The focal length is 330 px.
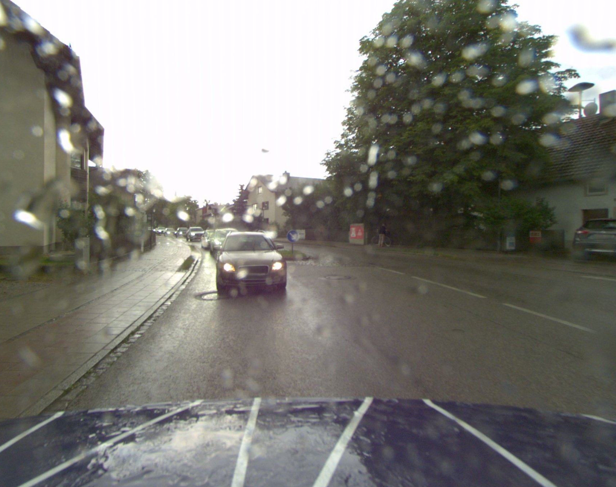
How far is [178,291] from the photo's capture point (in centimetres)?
849

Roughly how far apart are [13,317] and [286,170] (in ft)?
175

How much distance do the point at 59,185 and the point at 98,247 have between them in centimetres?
773

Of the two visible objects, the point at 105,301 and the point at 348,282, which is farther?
the point at 348,282

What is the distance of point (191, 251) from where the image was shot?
21432 mm

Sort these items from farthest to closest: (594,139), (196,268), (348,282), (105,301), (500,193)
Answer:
(594,139) > (500,193) > (196,268) > (348,282) > (105,301)

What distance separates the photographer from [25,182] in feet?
37.6

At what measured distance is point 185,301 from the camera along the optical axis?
728 cm

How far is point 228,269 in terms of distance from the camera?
7423mm

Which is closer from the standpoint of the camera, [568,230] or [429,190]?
[429,190]

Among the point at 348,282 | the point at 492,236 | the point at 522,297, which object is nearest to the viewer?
the point at 522,297

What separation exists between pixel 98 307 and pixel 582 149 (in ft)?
78.3

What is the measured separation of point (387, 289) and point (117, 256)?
34.8ft

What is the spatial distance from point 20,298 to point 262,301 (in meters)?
5.53

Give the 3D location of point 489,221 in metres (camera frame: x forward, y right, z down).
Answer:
(16.68, 8.16, -1.06)

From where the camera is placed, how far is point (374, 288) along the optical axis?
8.96 metres

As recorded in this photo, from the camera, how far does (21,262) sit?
996 centimetres

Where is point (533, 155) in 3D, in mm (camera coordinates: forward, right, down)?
(17483, 10501, -4234)

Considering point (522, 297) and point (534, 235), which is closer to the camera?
point (522, 297)

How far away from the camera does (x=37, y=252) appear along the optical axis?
11.8 meters

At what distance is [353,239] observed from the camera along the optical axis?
26.8m

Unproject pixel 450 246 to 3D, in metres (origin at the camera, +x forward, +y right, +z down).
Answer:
(19.18, 7.44, 0.10)

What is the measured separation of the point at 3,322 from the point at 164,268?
23.3ft
